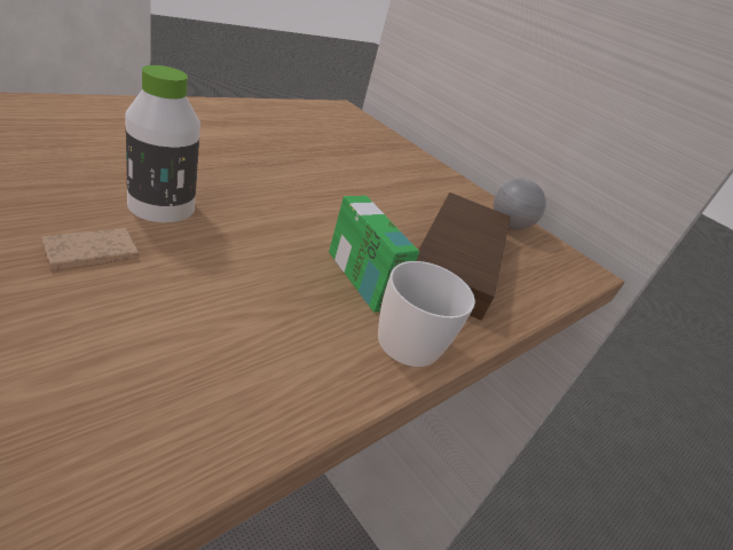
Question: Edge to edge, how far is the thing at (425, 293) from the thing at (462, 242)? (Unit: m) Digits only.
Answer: 0.034

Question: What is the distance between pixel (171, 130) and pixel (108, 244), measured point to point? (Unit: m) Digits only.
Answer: 0.092

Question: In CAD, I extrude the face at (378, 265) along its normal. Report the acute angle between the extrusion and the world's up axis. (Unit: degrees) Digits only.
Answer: 90

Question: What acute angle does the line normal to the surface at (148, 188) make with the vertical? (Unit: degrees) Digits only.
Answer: 90

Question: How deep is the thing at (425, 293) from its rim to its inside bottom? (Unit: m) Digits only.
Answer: 0.049

